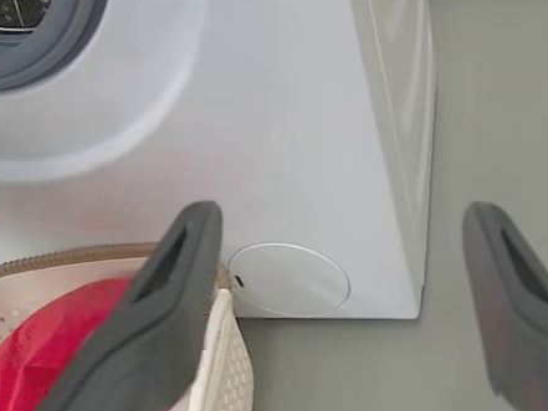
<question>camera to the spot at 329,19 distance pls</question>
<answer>361 mm</answer>
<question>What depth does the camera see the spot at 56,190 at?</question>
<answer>535 mm</answer>
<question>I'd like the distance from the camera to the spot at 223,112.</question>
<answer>432 mm</answer>
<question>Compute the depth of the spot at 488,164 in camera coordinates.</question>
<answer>713 mm</answer>
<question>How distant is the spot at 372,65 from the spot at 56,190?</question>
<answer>294 mm</answer>
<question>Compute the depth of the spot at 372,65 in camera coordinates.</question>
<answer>400 mm</answer>
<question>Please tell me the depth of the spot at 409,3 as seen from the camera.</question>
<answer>604 mm</answer>
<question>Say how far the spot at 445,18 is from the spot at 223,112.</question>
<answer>691 mm</answer>
